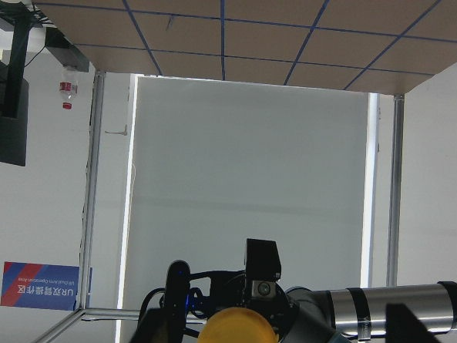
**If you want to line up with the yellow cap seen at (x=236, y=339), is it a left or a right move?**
Left

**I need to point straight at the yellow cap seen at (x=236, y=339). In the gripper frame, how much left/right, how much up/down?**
1.8 centimeters to the left and 2.4 centimeters down

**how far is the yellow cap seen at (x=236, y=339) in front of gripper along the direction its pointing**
Approximately 2.2 centimeters

